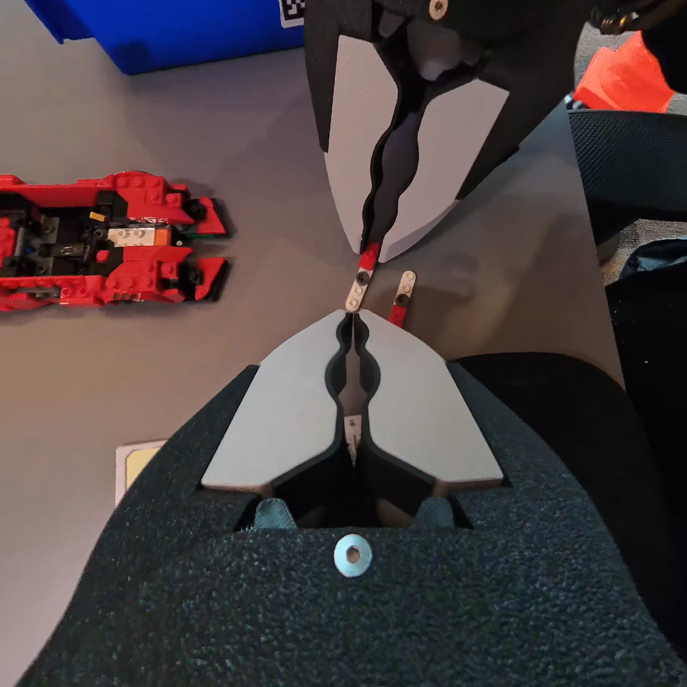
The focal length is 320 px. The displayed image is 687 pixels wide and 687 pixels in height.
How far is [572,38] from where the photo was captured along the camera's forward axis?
94 millimetres

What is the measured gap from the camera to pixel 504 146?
0.389ft

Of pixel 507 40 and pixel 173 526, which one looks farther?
pixel 507 40

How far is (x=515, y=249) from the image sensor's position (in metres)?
0.193

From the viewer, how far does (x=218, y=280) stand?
0.600 feet

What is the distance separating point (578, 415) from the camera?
15.6cm

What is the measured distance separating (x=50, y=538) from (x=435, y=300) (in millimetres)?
230

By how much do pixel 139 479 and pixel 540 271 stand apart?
0.217 m

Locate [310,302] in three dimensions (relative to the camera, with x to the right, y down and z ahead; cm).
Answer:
(-1.9, -2.5, 18.5)

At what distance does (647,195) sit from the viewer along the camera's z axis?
0.242 m

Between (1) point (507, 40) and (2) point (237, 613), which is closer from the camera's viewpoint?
(2) point (237, 613)

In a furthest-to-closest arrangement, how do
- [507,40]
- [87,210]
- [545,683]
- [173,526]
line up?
[87,210] → [507,40] → [173,526] → [545,683]

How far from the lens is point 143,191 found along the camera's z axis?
0.169 m

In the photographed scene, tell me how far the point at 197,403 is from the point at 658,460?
250 mm

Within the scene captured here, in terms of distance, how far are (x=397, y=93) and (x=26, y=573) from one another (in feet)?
0.876

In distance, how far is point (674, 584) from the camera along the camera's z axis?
0.142 metres

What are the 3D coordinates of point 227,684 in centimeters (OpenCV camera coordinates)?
(-1.4, 4.1, 4.0)

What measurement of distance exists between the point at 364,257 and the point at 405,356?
10.3 cm

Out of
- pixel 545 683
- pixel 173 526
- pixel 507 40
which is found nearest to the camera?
pixel 545 683

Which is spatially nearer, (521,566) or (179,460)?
(521,566)

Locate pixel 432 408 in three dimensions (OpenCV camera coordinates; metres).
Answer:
(0.023, 0.016, 0.080)

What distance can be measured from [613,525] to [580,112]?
0.302 metres

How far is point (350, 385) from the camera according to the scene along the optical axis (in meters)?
0.176
